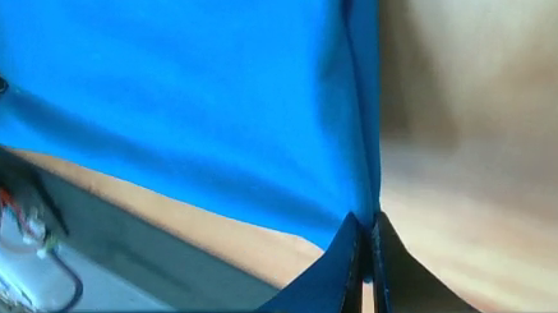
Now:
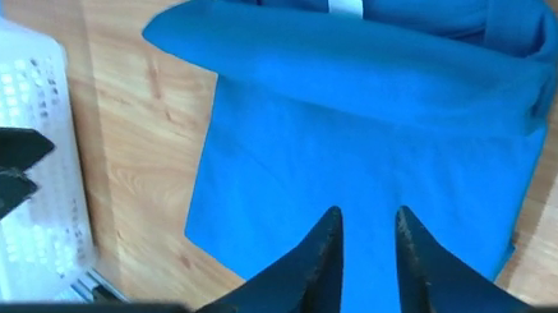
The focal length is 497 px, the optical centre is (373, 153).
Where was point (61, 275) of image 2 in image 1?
out of view
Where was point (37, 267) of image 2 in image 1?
out of view
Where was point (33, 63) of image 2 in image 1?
out of view
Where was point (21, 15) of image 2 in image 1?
out of view
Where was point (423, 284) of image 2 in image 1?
on the gripper
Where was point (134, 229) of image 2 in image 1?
out of view
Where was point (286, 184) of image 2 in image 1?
out of view
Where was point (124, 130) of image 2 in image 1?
out of view
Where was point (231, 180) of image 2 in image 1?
out of view
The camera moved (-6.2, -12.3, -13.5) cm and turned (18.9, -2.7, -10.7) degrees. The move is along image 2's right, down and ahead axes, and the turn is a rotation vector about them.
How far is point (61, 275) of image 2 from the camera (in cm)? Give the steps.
Match in image 1: out of view, so can't triangulate
Depth by eye ≈ 56.3 cm
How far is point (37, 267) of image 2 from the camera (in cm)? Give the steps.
Match in image 1: out of view, so can't triangulate
Depth by eye ≈ 53.1 cm
